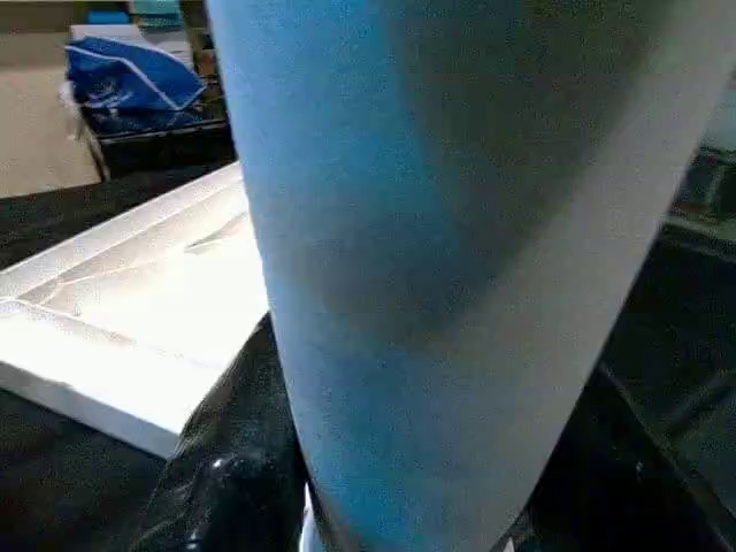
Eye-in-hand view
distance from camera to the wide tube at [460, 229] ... 4.5 centimetres
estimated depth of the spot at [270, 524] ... 6.5 centimetres
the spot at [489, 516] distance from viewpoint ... 7.2 centimetres
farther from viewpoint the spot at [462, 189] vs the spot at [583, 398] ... the spot at [583, 398]
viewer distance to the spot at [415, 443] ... 6.1 centimetres
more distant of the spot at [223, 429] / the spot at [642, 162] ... the spot at [223, 429]
